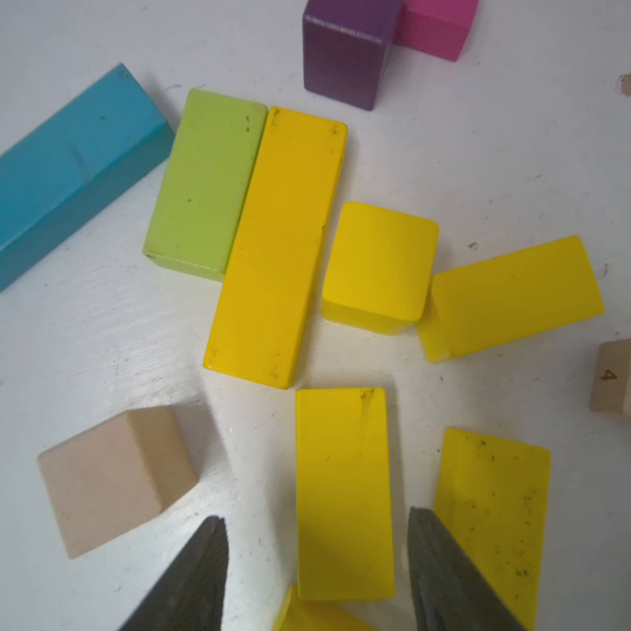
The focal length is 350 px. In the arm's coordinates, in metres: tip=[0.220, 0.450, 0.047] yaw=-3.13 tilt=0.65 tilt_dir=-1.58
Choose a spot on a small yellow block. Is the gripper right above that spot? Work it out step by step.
Small yellow block: at (344, 494)
Spot straight below the gripper: (304, 509)
Error right in the picture: about 0.013 m
Error up in the picture: about 0.005 m
Picture right, in the arm's axes = (cos(yaw), sin(yaw)) = (cos(-3.13), sin(-3.13)) = (-1.000, -0.012)
Picture up, in the arm's axes = (-sin(yaw), cos(yaw)) = (0.012, -1.000)
Move = error right * picture right + error up * picture up = 0.013 * (-1.000, -0.012) + 0.005 * (0.012, -1.000) = (-0.013, -0.005) m
Target = tip + move = (0.220, 0.450) + (-0.013, -0.005) = (0.207, 0.445) m
Length of the move = sqrt((-0.013)^2 + (-0.005)^2) = 0.014 m
Lined up (within 0.02 m)? 0.014 < 0.02, so yes
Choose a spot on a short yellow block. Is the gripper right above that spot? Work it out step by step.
Short yellow block: at (253, 347)
Spot straight below the gripper: (304, 509)
Error right in the picture: about -0.016 m
Error up in the picture: about 0.048 m
Picture right, in the arm's axes = (cos(yaw), sin(yaw)) = (cos(-3.13), sin(-3.13)) = (-1.000, -0.012)
Picture up, in the arm's axes = (-sin(yaw), cos(yaw)) = (0.012, -1.000)
Move = error right * picture right + error up * picture up = -0.016 * (-1.000, -0.012) + 0.048 * (0.012, -1.000) = (0.017, -0.048) m
Target = tip + move = (0.220, 0.450) + (0.017, -0.048) = (0.237, 0.402) m
Length of the move = sqrt(0.017^2 + (-0.048)^2) = 0.051 m
Lined up (within 0.02 m)? 0.051 >= 0.02, so no
